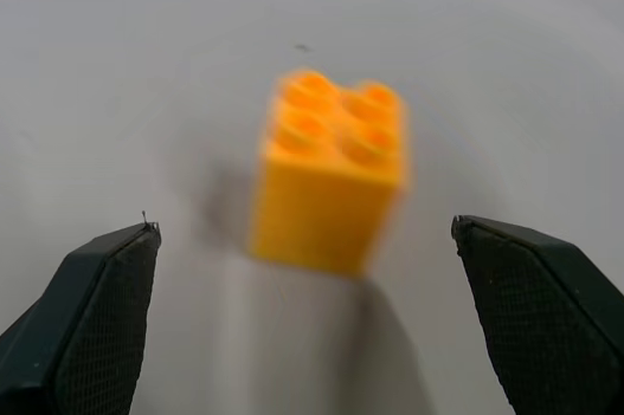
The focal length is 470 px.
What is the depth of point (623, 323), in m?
0.060
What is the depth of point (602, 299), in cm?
6.3
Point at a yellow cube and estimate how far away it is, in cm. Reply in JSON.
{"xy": [333, 154], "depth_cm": 11.0}
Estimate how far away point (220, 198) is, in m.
0.146
